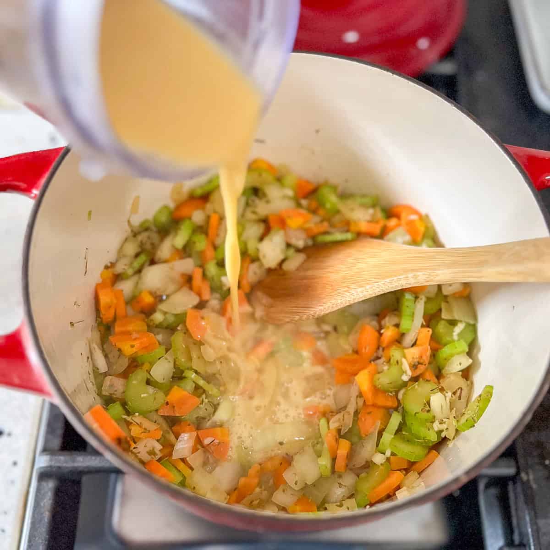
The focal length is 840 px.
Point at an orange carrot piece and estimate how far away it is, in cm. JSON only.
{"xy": [178, 403], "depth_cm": 37.3}
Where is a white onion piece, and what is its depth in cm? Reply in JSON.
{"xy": [415, 322], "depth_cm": 39.2}
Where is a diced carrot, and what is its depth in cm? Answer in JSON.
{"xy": [133, 342], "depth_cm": 37.8}
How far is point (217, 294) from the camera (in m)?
0.415
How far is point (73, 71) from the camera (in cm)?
27.0
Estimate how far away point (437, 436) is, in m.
0.359
